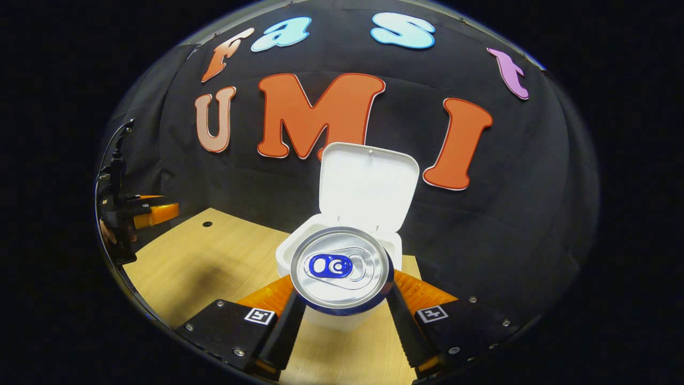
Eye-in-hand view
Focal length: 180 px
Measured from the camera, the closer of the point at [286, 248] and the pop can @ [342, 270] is the pop can @ [342, 270].
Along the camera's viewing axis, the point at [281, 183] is fifty-three centimetres out.
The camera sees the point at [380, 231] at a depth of thirty-five centimetres.
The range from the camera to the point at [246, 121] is forty-two centimetres.
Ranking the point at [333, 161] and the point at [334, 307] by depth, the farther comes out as the point at [333, 161].
